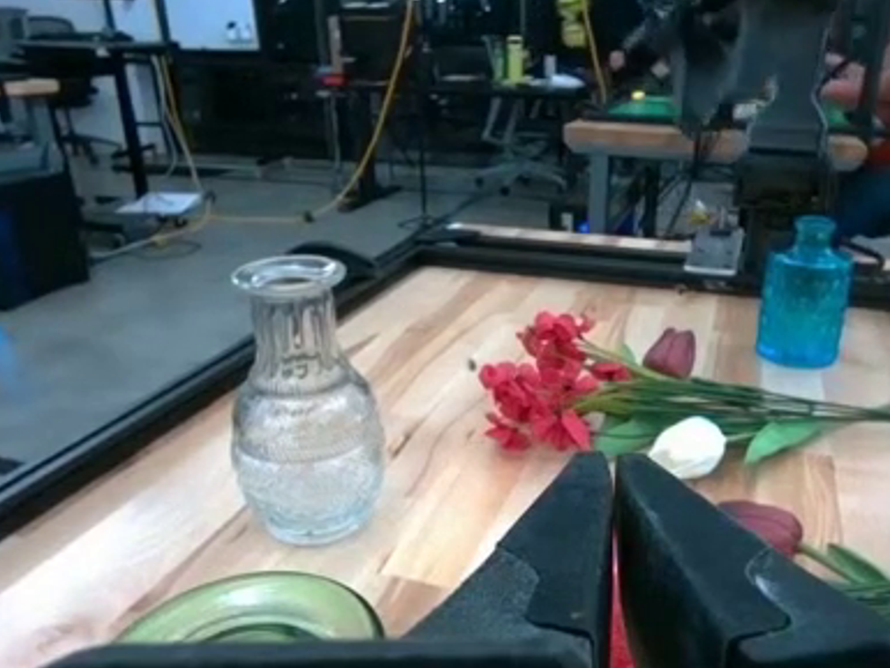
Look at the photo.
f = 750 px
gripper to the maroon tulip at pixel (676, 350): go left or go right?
right
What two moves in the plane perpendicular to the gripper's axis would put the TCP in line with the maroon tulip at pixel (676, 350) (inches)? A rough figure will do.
3 to the right, 4 down
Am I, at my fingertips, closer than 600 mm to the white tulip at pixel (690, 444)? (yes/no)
yes
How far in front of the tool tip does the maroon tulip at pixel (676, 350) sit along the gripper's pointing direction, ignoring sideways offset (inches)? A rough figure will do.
15
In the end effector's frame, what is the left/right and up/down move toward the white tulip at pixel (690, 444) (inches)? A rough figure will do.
3 to the right, 5 down
